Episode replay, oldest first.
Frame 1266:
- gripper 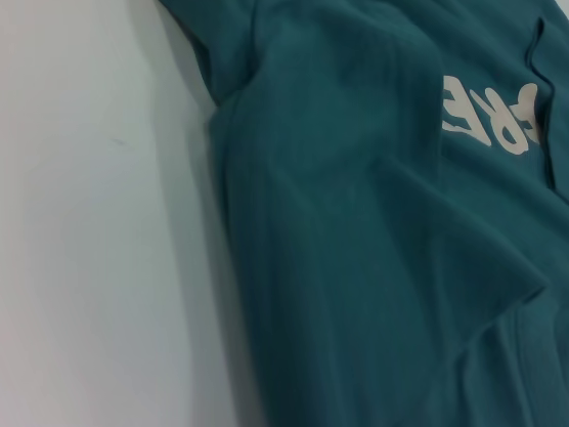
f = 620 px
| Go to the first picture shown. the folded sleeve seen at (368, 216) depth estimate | 26.5 centimetres |
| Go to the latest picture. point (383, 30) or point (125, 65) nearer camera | point (125, 65) |
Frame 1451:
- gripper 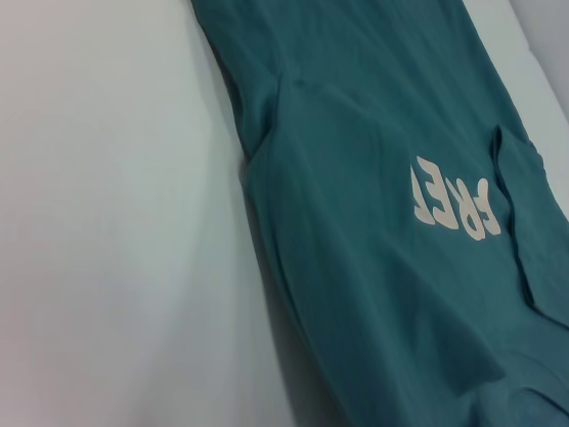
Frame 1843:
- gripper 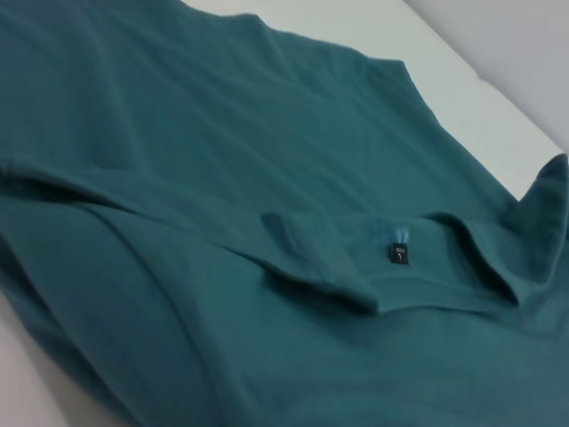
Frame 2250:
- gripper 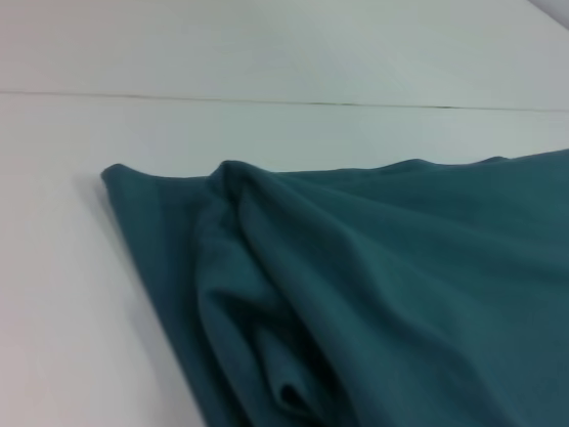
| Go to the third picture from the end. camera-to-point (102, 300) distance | 19.7 centimetres |
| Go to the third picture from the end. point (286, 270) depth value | 25.6 centimetres |
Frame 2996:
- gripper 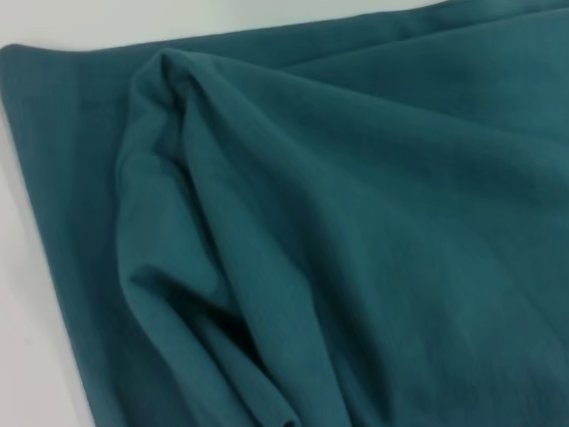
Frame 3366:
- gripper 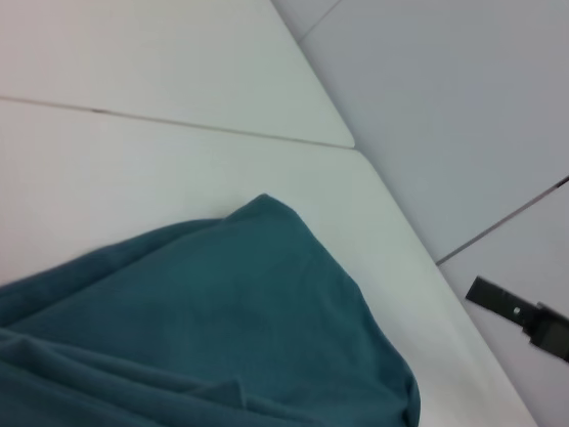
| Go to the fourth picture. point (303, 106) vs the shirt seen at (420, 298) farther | point (303, 106) |
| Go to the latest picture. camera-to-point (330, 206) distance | 68.6 centimetres |
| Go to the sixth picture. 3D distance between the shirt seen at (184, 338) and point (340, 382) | 15.4 centimetres |
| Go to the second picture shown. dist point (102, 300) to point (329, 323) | 9.3 centimetres |
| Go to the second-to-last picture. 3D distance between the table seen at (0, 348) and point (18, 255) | 3.1 centimetres |
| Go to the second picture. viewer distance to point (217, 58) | 30.3 centimetres |
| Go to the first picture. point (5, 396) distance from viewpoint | 16.3 centimetres |
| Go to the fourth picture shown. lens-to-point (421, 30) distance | 69.6 centimetres |
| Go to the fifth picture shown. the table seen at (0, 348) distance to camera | 19.7 centimetres |
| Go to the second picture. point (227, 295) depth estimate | 23.9 centimetres |
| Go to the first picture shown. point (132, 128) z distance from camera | 23.0 centimetres |
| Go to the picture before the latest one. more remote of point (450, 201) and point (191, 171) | point (450, 201) |
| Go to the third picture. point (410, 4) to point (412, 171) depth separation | 51.7 centimetres |
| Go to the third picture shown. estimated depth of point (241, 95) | 43.4 centimetres |
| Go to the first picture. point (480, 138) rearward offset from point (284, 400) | 17.3 centimetres |
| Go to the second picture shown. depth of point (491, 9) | 85.9 centimetres |
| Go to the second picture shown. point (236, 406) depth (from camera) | 22.0 centimetres |
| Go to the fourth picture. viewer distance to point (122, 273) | 27.9 centimetres |
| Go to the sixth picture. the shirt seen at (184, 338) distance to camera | 38.4 centimetres |
